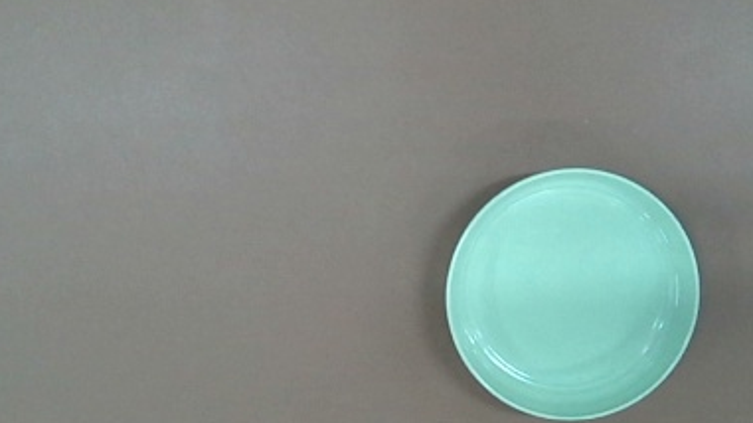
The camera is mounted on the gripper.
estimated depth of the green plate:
61.8 centimeters
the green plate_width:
20.0 centimeters
